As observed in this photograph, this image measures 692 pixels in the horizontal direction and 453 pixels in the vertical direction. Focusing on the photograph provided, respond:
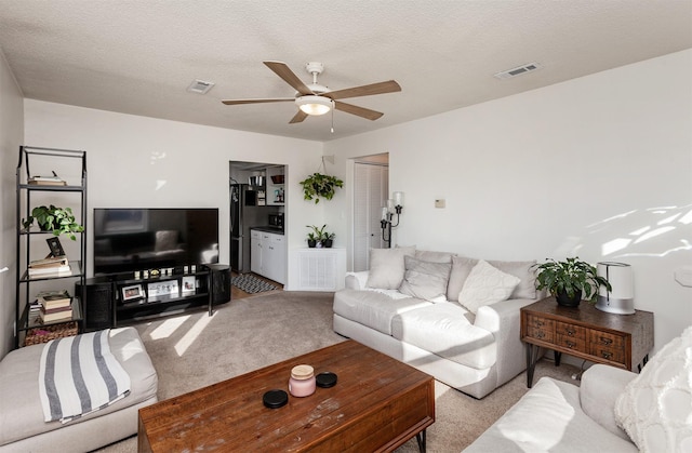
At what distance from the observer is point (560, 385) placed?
179 centimetres

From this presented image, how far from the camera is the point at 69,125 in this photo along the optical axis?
396 centimetres

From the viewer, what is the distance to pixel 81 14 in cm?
206

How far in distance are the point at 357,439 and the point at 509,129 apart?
10.6 ft

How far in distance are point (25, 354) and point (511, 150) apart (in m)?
4.38

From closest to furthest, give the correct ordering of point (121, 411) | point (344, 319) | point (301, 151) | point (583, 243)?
point (121, 411) < point (583, 243) < point (344, 319) < point (301, 151)

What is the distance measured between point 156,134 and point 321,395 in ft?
13.7

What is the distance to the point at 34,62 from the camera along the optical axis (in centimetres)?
275

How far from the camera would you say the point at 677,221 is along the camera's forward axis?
2.58m

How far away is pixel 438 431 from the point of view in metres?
2.18

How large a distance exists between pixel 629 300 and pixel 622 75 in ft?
5.92

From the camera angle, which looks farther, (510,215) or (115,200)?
(115,200)

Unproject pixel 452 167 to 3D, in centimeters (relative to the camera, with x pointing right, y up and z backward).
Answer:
(128, 71, -413)

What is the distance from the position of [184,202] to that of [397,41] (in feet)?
12.2

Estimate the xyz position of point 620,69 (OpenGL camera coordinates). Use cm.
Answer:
(224, 128, -282)

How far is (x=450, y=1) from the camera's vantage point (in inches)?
75.7

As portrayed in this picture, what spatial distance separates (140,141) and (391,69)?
134 inches

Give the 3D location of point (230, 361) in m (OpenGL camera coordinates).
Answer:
(-1.06, -1.24, -3.17)

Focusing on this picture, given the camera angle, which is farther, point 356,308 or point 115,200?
point 115,200

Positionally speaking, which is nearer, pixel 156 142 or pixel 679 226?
pixel 679 226

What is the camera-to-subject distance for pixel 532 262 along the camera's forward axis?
318 centimetres

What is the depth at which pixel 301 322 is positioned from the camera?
4.22 metres

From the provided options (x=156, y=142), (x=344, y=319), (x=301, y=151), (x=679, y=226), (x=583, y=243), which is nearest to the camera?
(x=679, y=226)
